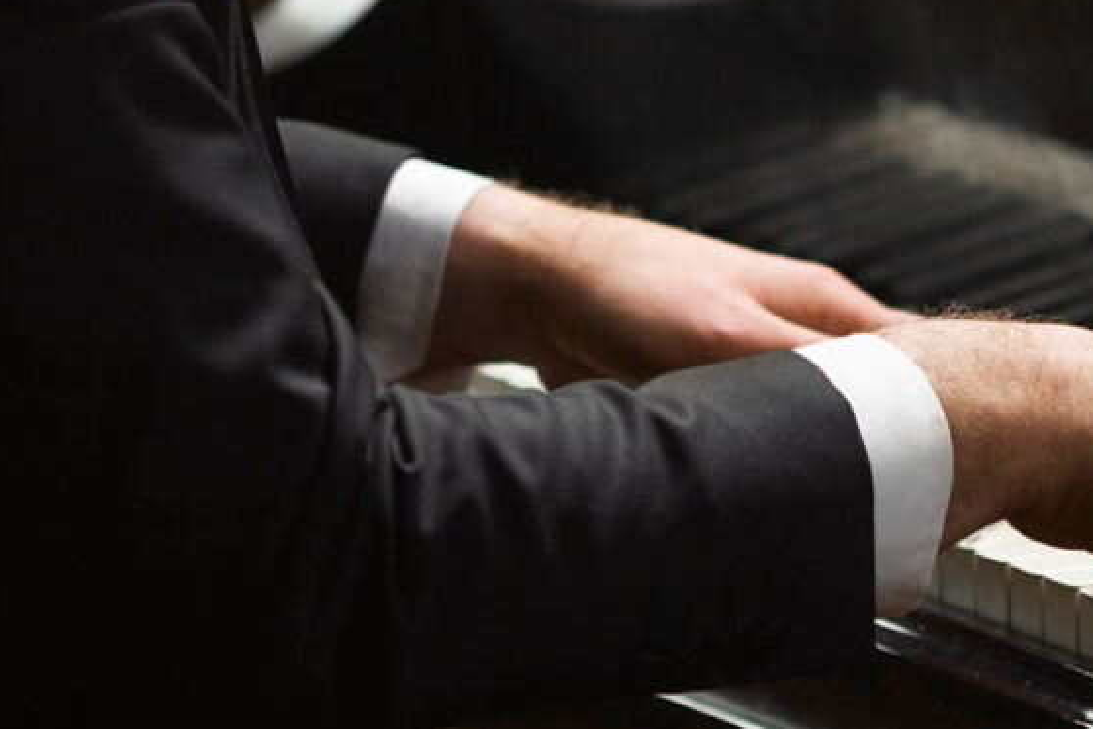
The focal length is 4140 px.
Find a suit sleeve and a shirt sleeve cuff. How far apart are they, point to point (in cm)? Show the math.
Suit sleeve: at (339, 198), depth: about 147.4 cm
Shirt sleeve cuff: at (894, 461), depth: about 117.3 cm
Difference in the image plane: about 20.2 cm
Depth difference = 147.4 - 117.3 = 30.1 cm
Distance = sqrt(difference in the image plane^2 + depth difference^2) = sqrt(20.2^2 + 30.1^2) = 36.2 cm
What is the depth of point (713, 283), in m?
1.388
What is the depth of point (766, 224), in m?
1.536
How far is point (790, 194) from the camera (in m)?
1.521
